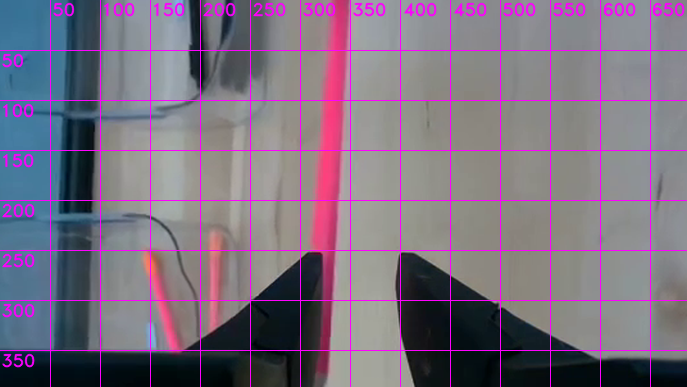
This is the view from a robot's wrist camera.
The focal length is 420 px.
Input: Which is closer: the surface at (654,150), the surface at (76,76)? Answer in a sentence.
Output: That would be the surface at (654,150).
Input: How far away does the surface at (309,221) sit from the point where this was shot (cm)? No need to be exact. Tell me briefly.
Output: Maybe 36 cm.
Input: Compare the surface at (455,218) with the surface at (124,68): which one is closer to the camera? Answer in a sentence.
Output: The surface at (455,218) is closer.
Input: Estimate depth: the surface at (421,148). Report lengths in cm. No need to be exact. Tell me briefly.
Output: About 34 cm.
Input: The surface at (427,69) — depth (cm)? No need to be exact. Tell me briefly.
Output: Roughly 34 cm from the viewpoint.
